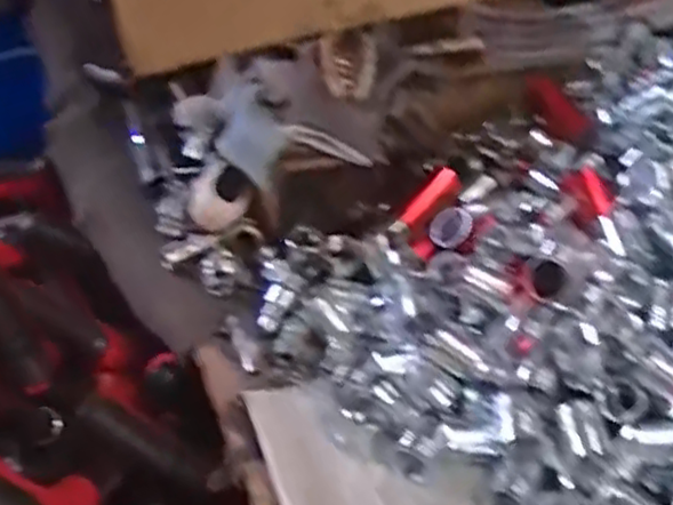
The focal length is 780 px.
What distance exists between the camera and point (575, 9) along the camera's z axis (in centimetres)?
77.9

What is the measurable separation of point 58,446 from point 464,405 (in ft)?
1.066

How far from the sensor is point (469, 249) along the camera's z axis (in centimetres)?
55.1

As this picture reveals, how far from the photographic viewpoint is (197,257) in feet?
1.968

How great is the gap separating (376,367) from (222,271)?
13.7 centimetres

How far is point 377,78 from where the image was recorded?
59.6cm

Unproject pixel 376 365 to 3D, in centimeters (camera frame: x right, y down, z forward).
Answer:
(2.9, 8.1, 56.0)

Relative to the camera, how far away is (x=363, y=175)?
2.041ft

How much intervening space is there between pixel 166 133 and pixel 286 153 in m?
0.177

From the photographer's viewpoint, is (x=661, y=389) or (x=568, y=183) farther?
(x=568, y=183)

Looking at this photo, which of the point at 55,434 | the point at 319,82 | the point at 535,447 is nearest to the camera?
the point at 535,447

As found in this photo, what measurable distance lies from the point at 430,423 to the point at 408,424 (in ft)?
0.047

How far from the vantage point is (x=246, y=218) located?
0.627 meters

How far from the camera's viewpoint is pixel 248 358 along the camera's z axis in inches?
21.77

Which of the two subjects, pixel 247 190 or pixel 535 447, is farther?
pixel 247 190

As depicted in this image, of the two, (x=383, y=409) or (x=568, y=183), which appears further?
(x=568, y=183)

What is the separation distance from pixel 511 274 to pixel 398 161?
15.5 cm

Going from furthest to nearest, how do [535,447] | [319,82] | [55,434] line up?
[55,434], [319,82], [535,447]

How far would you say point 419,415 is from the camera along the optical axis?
0.512m

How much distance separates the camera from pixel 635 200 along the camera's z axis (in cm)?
57.9

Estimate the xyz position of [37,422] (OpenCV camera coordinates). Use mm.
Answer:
(-234, 133, 614)

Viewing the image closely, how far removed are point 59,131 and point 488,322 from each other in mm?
520

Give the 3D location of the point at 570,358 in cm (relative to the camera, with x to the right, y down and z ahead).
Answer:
(15.1, 6.8, 50.4)
